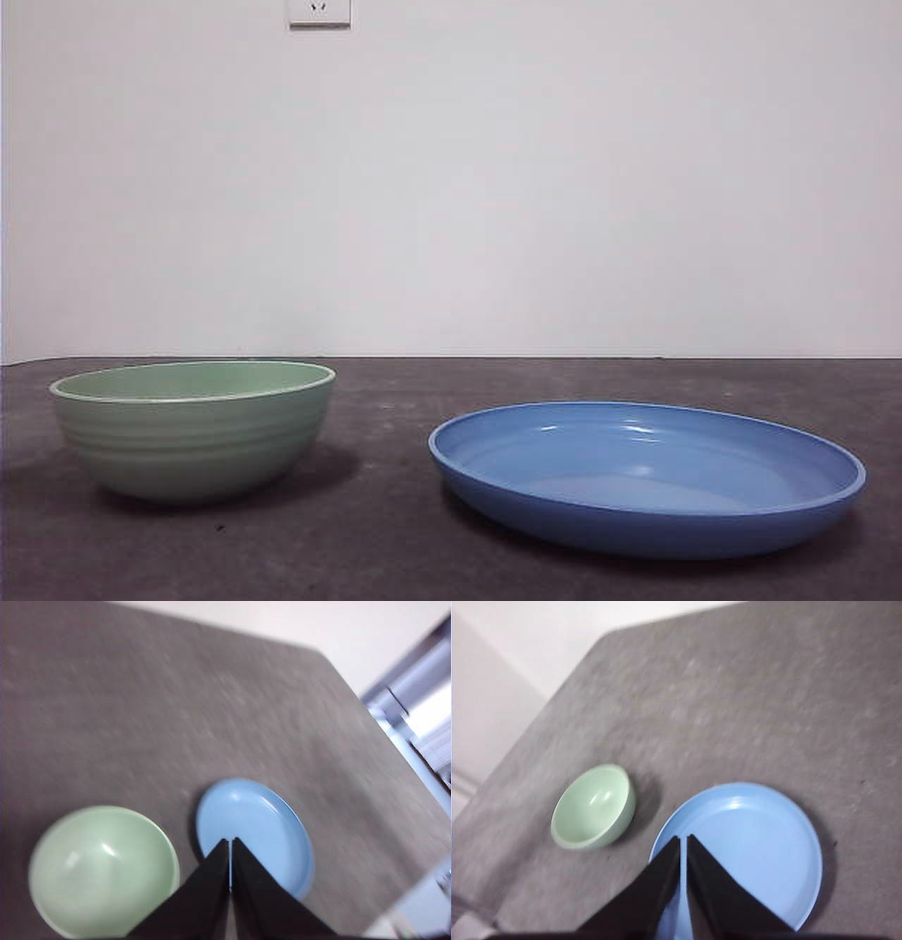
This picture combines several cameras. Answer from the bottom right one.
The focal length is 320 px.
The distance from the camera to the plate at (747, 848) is 37.4cm.
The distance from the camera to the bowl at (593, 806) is 53.4cm.
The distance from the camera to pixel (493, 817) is 64.9cm.
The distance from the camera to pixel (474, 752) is 125.2cm.
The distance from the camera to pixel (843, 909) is 30.2cm.
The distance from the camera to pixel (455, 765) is 122.6cm.
